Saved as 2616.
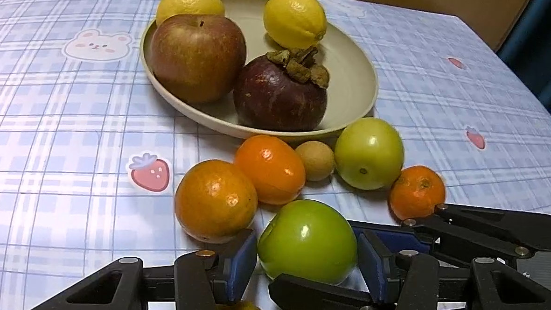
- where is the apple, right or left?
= right
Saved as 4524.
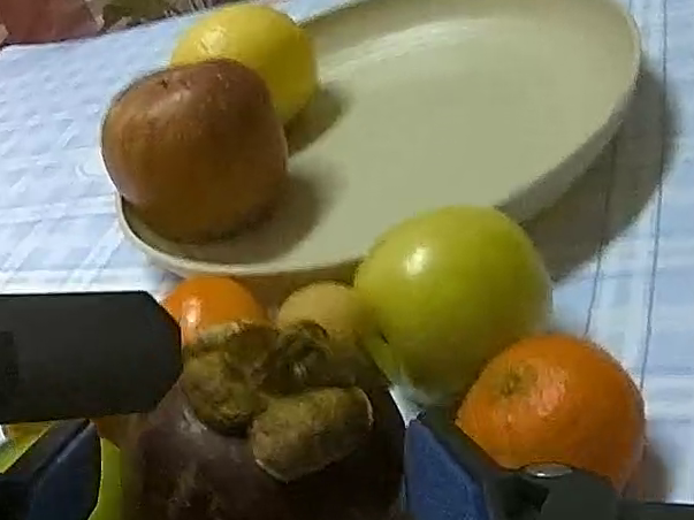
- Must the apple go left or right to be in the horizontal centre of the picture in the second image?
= right
